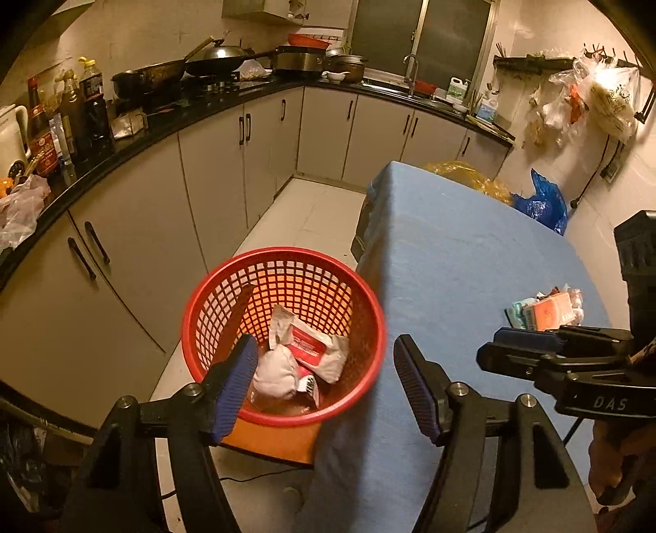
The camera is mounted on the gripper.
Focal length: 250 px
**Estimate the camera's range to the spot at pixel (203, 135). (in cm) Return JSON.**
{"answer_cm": 66.4}

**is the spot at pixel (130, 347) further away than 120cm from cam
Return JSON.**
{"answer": false}

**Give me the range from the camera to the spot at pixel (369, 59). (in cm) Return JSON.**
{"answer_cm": 146.9}

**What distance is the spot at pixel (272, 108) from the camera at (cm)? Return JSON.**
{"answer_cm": 105.5}

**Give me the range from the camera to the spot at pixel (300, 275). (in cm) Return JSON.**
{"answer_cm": 32.3}

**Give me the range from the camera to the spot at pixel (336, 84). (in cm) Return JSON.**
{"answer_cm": 126.4}

